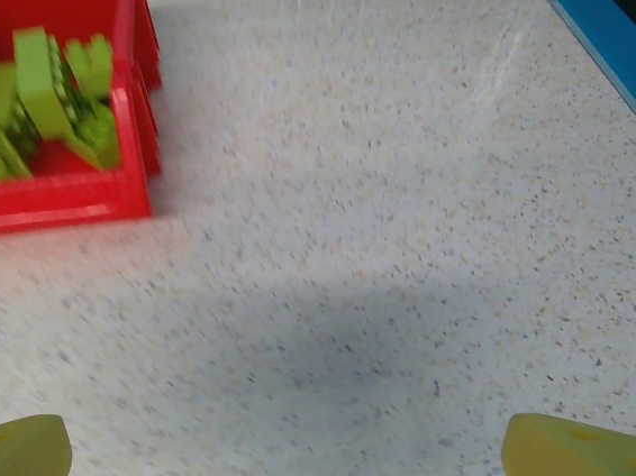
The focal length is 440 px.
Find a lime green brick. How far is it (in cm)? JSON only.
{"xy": [55, 106], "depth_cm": 25.6}
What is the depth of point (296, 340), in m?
0.231
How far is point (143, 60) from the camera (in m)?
0.294
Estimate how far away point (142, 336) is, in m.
0.233
